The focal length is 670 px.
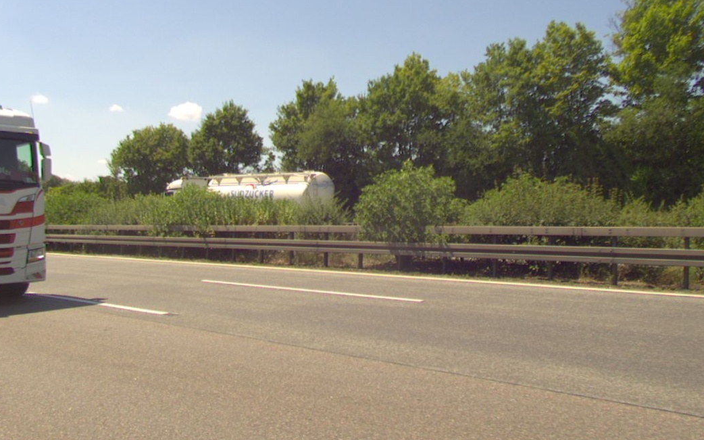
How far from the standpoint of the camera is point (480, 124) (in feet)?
146

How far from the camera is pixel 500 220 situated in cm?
1595

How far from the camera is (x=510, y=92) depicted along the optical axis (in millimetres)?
40759

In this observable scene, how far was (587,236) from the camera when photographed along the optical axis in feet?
46.5

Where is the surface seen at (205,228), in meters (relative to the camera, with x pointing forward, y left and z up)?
(22.03, 4.87, -0.28)

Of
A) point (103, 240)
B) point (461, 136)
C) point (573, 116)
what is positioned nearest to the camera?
point (103, 240)

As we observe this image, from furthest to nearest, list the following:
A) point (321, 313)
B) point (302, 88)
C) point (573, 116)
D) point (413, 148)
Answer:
point (302, 88) → point (413, 148) → point (573, 116) → point (321, 313)

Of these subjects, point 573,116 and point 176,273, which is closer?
point 176,273

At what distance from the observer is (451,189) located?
733 inches

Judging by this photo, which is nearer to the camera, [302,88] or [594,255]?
[594,255]

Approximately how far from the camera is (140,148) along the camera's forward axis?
63.8m

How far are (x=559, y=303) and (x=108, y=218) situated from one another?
20.4 meters

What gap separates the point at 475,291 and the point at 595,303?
2527 millimetres

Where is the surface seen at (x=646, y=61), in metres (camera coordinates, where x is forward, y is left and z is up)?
(37.55, -16.01, 8.41)

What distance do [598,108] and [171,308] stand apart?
33338 mm

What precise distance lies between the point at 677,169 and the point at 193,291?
33454 millimetres

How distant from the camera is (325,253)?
18474mm

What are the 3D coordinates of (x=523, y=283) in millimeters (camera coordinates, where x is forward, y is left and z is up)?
(14680, -3655, -1318)

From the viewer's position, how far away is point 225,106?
5906 centimetres

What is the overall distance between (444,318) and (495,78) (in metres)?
35.8

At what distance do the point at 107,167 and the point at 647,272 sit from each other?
210ft

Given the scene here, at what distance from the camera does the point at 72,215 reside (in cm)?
3031

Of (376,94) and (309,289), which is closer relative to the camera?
(309,289)
